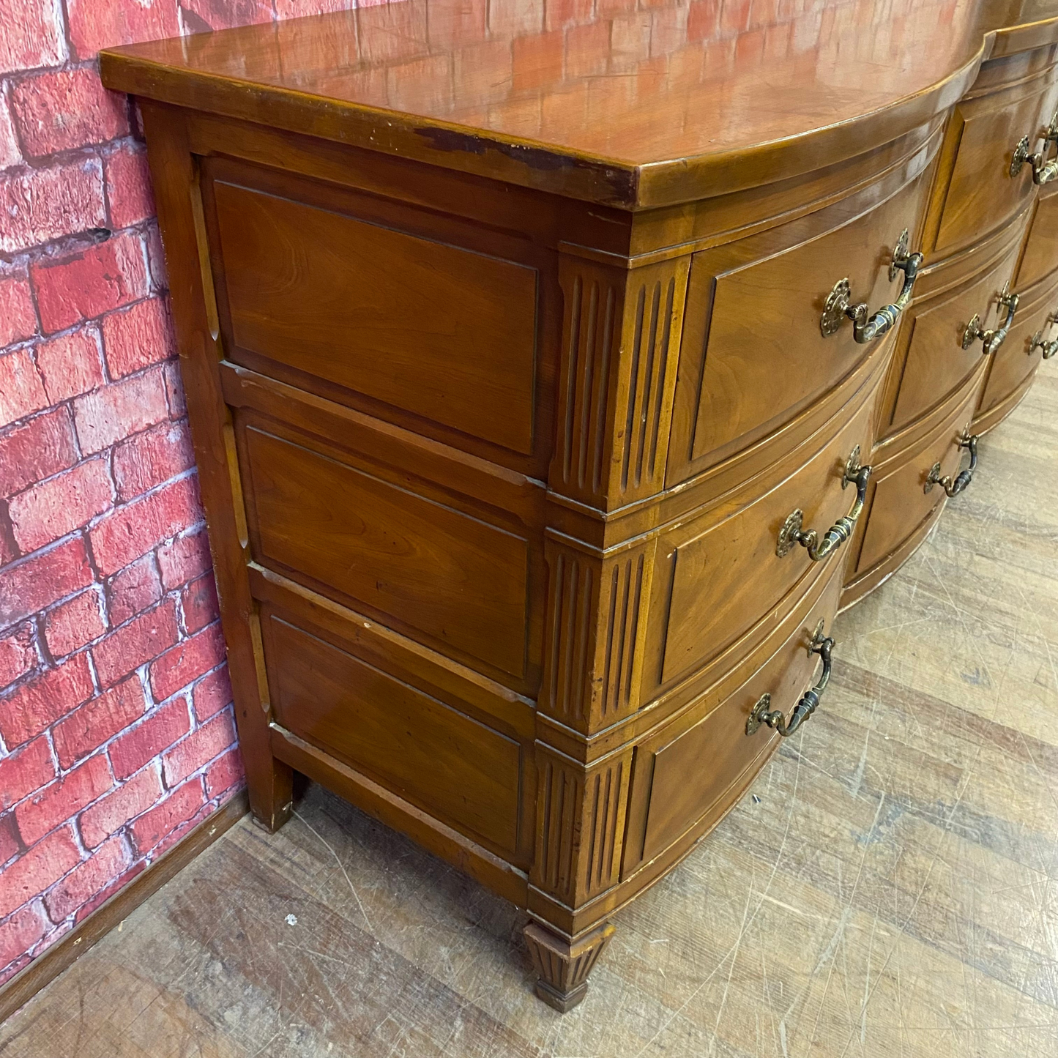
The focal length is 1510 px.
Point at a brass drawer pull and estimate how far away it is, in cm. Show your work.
Location: (806, 697)
Edges: (755, 734), (832, 640)
Size in the image = √((832 - 755)² + (734 - 640)²) = 122 px
Physical size ≈ 13.1 cm
Depth = focal length · physical size / size in the image = 1510 · 13.1 / 122 = 162.1 cm
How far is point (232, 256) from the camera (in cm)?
136.9
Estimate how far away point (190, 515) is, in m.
1.594
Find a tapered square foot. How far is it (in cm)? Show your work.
Location: (564, 963)
Edges: (547, 1004), (603, 922)
Size in the image = √((603 - 547)² + (1004 - 922)²) = 99 px
Physical size ≈ 10.1 cm
Depth = focal length · physical size / size in the image = 1510 · 10.1 / 99 = 154.1 cm
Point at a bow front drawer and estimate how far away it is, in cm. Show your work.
Location: (791, 316)
Edges: (667, 478), (927, 151)
Size in the image = √((927 - 667)² + (478 - 151)²) = 418 px
Physical size ≈ 35.6 cm
Depth = focal length · physical size / size in the image = 1510 · 35.6 / 418 = 128.6 cm
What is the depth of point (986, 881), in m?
1.782
